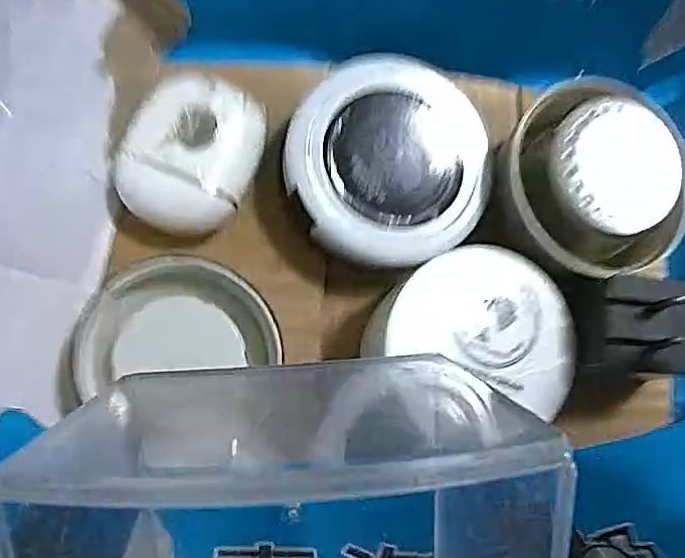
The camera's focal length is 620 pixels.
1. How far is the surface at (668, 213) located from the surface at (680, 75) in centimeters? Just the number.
10
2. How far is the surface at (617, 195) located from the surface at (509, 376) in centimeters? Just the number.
7
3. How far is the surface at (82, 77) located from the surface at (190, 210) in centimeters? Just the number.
6
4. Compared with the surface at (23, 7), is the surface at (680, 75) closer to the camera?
no
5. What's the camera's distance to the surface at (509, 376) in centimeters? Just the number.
19
